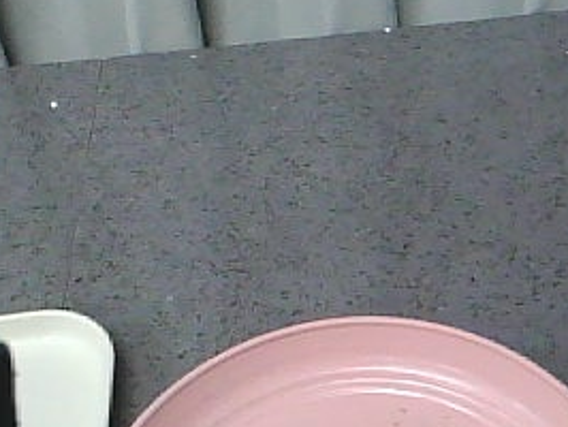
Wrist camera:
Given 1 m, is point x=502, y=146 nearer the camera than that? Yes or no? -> yes
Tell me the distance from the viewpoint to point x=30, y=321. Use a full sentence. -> The z-distance from the camera to point x=30, y=321 is 0.491 m.
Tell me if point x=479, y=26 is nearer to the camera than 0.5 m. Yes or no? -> no
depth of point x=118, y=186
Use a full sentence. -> In this image, the depth of point x=118, y=186 is roughly 0.590 m.
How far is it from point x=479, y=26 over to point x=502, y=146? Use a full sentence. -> The straight-line distance between point x=479, y=26 and point x=502, y=146 is 0.137 m.
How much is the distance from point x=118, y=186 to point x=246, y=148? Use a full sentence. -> A string stretched from point x=118, y=186 to point x=246, y=148 would measure 0.075 m.
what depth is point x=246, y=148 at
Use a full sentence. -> Point x=246, y=148 has a depth from the camera of 0.608 m.
